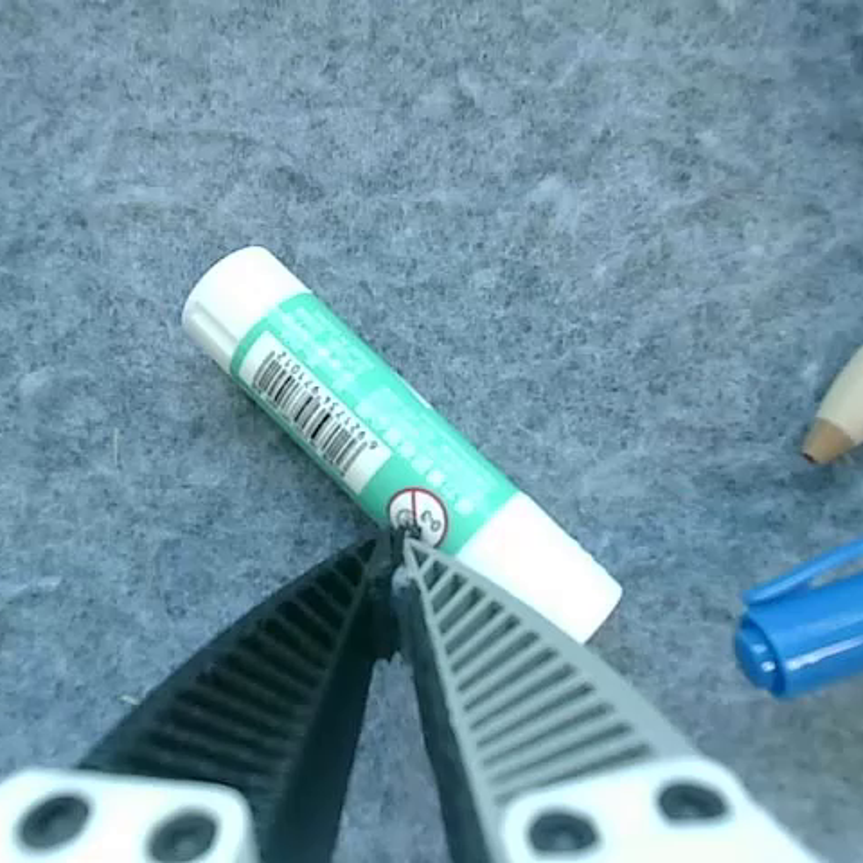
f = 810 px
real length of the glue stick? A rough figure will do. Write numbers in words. four inches
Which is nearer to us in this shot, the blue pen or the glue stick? the blue pen
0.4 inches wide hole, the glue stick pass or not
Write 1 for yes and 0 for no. 0
